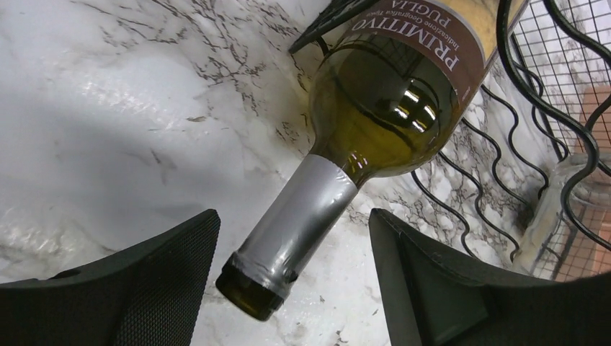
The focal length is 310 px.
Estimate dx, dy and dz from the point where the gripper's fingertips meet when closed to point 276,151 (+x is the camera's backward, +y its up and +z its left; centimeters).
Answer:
(-3.6, 3.4, 1.2)

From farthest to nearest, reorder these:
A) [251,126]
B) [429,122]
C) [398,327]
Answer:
[251,126] > [429,122] > [398,327]

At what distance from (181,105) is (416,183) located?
7.14 inches

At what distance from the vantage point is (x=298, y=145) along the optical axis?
0.632 feet

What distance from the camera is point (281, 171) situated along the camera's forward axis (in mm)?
188

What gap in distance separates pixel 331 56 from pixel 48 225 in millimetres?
146

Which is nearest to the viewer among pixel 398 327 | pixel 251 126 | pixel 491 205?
pixel 398 327

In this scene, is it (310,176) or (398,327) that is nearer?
(398,327)

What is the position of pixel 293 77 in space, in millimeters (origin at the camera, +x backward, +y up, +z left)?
(-186, 59, 9)

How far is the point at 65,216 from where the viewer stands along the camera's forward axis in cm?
13.8

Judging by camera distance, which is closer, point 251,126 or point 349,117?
point 349,117

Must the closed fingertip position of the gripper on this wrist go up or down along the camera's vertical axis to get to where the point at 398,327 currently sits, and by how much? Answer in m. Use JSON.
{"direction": "down", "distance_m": 0.033}

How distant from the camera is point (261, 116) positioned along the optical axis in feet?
0.585

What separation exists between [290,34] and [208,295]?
0.157m

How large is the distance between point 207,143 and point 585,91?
467mm

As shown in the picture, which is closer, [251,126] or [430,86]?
[430,86]

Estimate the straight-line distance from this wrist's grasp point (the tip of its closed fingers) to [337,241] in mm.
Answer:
77

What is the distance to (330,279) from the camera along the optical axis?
0.710ft

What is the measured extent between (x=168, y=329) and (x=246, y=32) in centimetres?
14.6

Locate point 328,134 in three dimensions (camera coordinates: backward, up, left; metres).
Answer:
(-0.137, 0.019, -0.009)

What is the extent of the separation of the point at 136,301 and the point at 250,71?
0.131 m

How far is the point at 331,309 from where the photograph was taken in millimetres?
220

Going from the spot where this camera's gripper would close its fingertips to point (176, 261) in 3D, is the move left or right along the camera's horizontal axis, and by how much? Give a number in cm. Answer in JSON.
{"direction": "left", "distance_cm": 3.6}

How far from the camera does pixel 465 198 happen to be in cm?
28.5

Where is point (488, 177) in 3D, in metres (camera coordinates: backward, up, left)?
(-0.301, -0.001, -0.176)

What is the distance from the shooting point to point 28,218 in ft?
0.431

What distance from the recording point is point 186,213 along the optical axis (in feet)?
0.537
